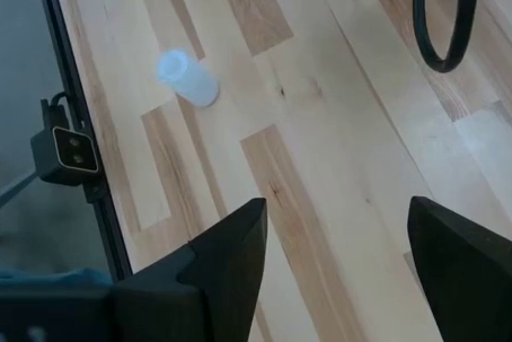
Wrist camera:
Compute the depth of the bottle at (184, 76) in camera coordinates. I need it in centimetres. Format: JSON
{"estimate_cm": 30.9}

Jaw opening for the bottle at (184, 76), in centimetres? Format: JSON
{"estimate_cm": 3.1}

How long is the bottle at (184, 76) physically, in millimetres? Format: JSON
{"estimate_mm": 62}

